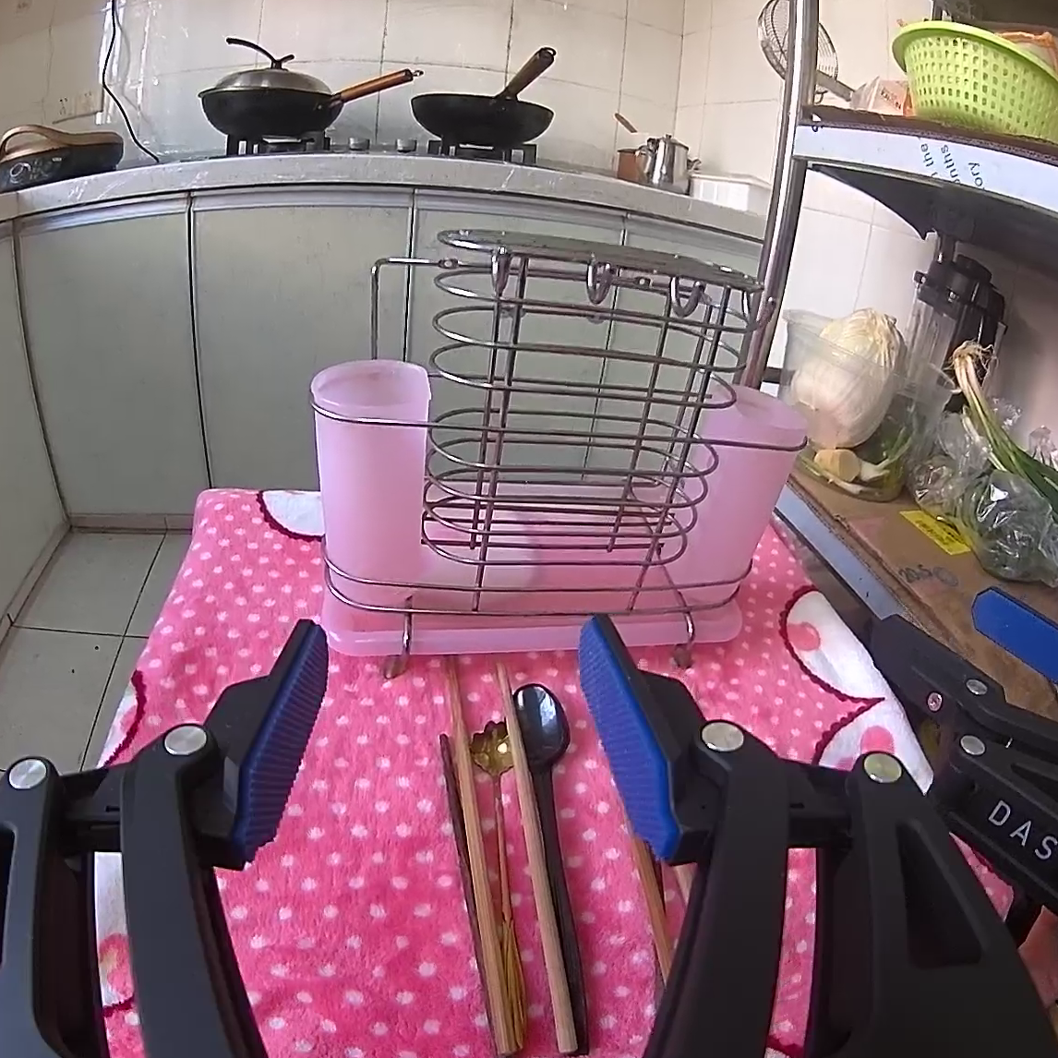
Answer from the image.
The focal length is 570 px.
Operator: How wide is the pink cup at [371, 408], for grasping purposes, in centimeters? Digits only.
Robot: 5.3
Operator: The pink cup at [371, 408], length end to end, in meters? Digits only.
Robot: 0.135
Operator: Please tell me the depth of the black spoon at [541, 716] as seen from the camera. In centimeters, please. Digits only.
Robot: 29.1
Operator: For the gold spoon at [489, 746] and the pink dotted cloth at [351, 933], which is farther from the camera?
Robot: gold spoon
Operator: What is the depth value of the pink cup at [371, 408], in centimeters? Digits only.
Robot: 25.4
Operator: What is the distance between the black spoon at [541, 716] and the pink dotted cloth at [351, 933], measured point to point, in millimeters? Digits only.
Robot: 154
